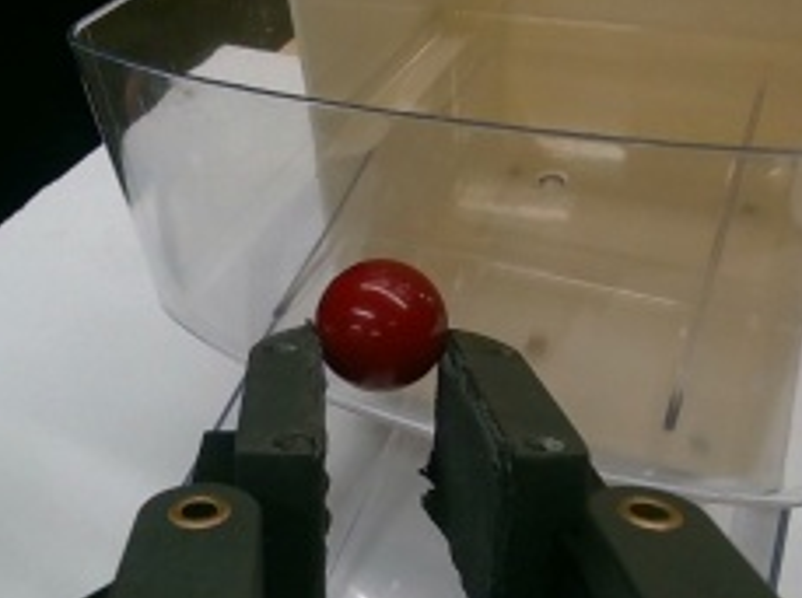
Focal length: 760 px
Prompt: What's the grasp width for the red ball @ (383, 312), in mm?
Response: Best guess: 18 mm.

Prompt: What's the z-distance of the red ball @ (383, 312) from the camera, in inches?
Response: Close to 4.0 in.

